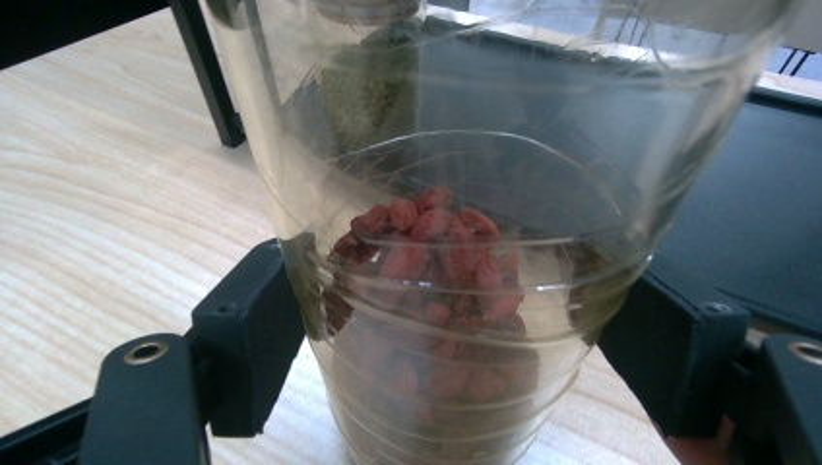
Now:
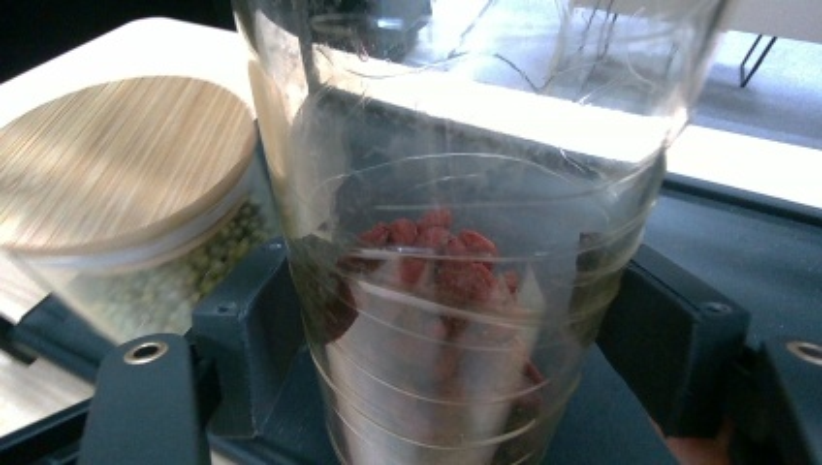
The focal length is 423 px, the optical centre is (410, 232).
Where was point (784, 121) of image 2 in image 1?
hidden
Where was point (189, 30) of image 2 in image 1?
out of view
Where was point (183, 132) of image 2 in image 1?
out of view
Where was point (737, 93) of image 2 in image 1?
hidden
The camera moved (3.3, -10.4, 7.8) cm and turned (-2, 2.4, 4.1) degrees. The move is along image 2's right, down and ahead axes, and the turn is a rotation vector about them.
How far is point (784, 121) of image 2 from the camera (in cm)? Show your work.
In image 1: hidden, so can't triangulate
Depth ≈ 143.4 cm
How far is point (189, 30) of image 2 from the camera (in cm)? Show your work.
In image 1: out of view, so can't triangulate
Depth ≈ 37.6 cm
